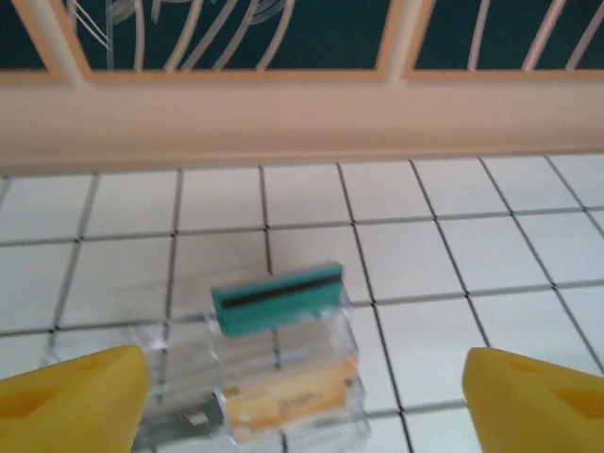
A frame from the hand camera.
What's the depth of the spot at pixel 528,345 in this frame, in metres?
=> 0.35 m or so.
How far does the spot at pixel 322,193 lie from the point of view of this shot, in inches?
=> Maybe 18 in.
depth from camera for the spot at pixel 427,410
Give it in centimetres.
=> 31 cm.
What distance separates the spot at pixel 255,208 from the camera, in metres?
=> The depth is 0.43 m.
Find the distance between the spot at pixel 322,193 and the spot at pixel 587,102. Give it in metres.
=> I'd say 0.38 m.
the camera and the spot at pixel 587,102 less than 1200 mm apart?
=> yes
